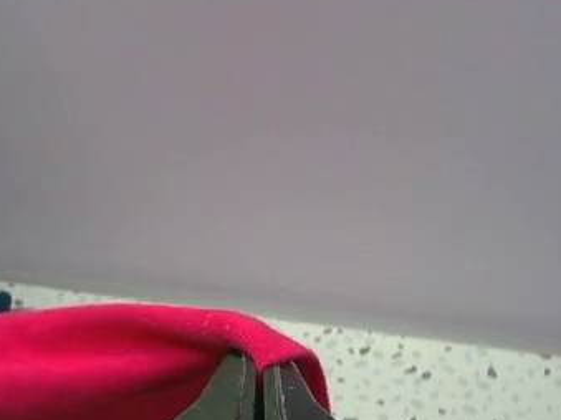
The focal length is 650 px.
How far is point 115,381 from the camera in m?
0.155

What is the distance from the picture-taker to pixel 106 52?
88.9 cm

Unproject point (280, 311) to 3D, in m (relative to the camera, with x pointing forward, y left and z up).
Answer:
(1.020, 0.001, -0.161)

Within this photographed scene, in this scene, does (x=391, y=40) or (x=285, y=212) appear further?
(x=285, y=212)

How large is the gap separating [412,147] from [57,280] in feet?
2.147

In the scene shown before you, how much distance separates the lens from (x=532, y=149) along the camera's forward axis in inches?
31.59

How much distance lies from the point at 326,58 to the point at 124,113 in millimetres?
301

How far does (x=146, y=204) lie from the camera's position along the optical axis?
1.001m

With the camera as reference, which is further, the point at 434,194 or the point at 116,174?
the point at 116,174

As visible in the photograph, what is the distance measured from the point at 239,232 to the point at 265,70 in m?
0.253

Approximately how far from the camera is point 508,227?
0.860 meters

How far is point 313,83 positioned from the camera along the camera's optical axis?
0.833m

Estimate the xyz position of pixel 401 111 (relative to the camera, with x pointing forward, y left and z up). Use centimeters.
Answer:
(82.3, -14.8, 12.0)

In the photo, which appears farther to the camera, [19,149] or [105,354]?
[19,149]

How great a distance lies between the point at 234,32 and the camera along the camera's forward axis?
82.9 cm

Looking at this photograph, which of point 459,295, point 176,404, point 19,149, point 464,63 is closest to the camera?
point 176,404

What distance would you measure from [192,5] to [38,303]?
1.829 ft

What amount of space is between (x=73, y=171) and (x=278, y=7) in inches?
16.47

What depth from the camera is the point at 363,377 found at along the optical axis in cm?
88.6

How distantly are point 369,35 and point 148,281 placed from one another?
54.7 centimetres

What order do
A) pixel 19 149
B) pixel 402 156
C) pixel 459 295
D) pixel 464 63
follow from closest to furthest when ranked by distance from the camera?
pixel 464 63
pixel 402 156
pixel 459 295
pixel 19 149

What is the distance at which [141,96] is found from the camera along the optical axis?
909 mm

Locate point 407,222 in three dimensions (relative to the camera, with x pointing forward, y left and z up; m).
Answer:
(0.896, -0.173, -0.018)
